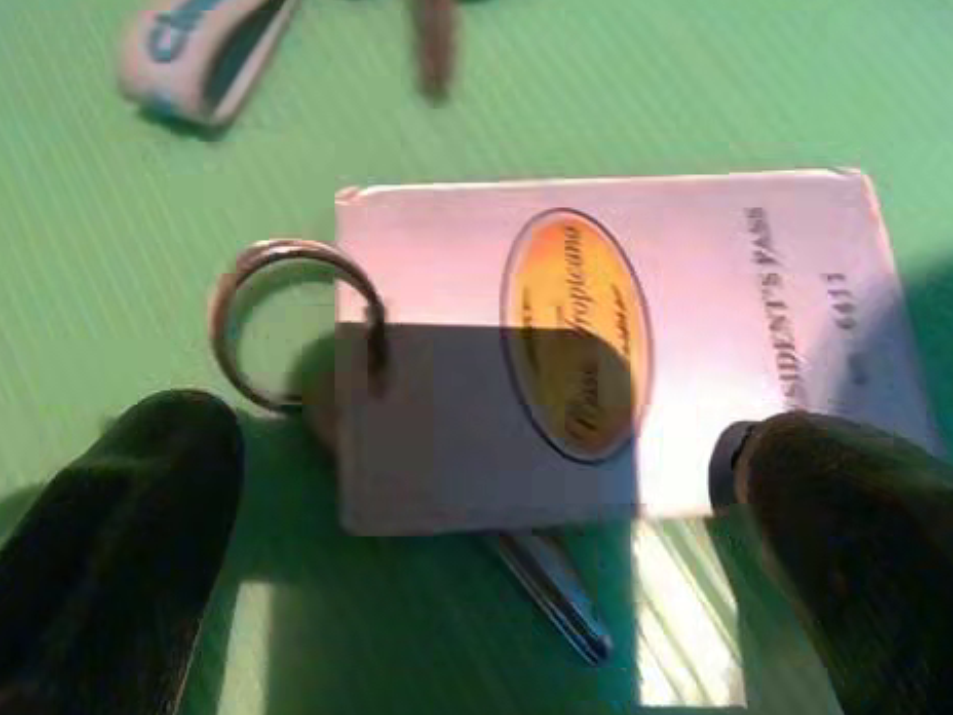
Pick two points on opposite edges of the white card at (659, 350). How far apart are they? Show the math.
Physical size ≈ 7.7 cm
Edges: (337, 363), (910, 341)
Size in pixels = sqrt((910 - 337)^2 + (363 - 341)^2) = 573 px
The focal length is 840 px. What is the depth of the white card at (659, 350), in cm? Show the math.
Depth = focal length * physical size / size in pixels = 840 * 7.7 / 573 = 11.3 cm
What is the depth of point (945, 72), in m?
0.127
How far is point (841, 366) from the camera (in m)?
0.112
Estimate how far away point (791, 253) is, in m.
0.117
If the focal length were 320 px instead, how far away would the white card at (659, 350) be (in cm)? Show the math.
Depth = focal length * physical size / size in pixels = 320 * 7.7 / 573 = 4.3 cm
